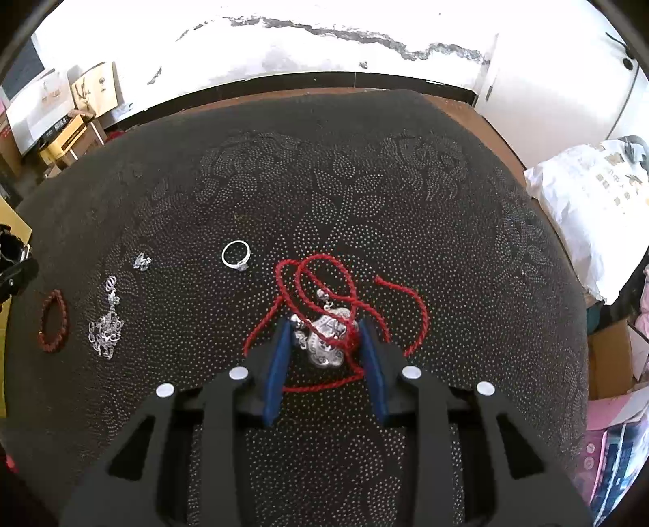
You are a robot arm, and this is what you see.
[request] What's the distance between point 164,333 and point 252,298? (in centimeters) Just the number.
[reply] 6.2
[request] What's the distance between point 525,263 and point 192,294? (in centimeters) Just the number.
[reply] 23.8
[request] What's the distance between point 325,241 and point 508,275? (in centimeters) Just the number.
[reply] 13.3
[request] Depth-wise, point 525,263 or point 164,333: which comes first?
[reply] point 164,333
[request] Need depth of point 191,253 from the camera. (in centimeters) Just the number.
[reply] 15.0
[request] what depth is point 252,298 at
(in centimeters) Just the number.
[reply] 13.7
